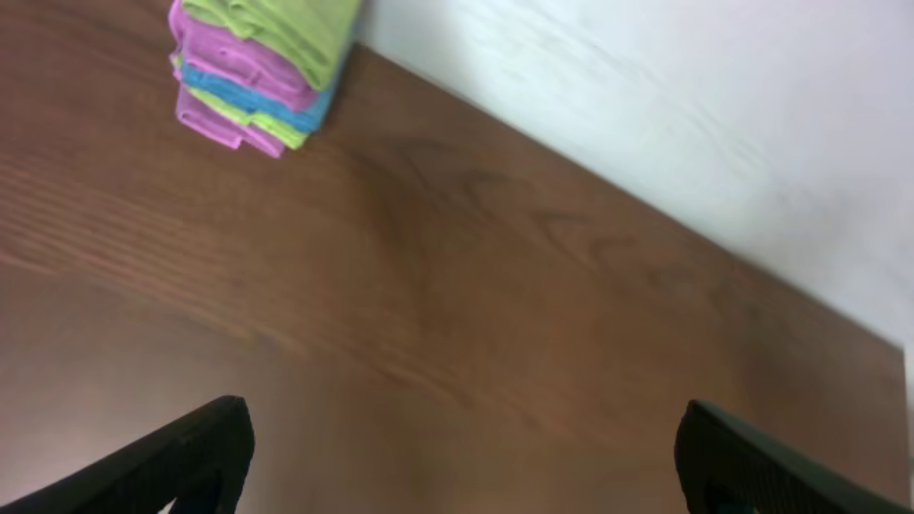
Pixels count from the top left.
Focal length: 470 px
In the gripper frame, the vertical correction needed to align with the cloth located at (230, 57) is 2 inches up.
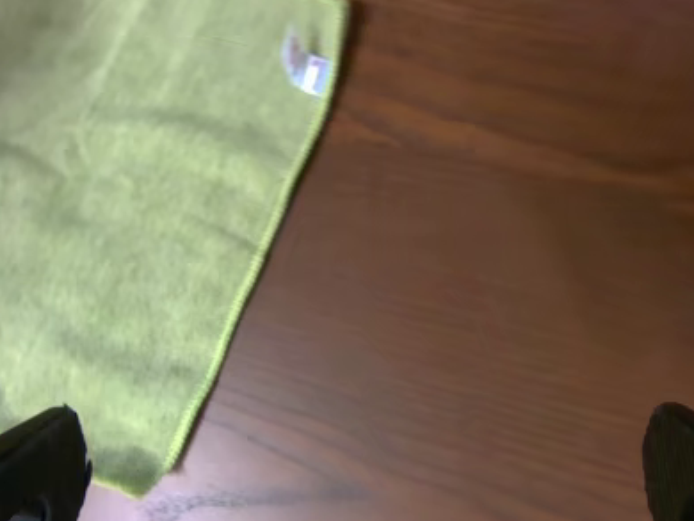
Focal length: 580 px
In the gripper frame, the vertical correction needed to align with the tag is 1 inch up.
